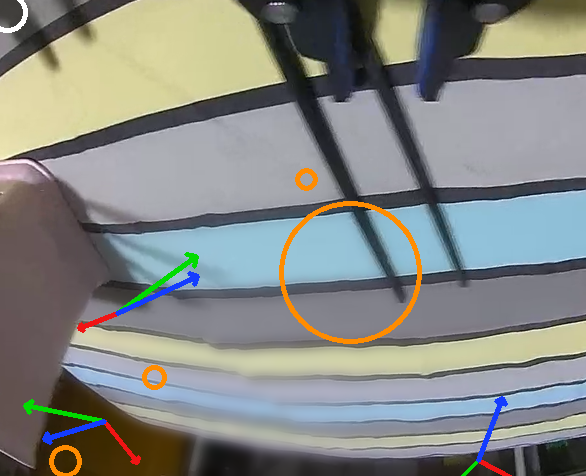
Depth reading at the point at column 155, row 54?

12.9 cm

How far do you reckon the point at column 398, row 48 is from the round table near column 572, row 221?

10.8 cm

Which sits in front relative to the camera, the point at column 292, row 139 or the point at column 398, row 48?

the point at column 398, row 48

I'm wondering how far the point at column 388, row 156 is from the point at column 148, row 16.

10.3 cm

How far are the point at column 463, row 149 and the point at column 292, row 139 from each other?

6.3 cm

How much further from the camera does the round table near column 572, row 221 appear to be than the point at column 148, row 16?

2.1 cm

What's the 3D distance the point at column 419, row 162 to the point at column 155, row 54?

10.7 cm

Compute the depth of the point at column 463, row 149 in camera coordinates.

13.0 cm

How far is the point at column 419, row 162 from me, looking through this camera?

13.8 cm

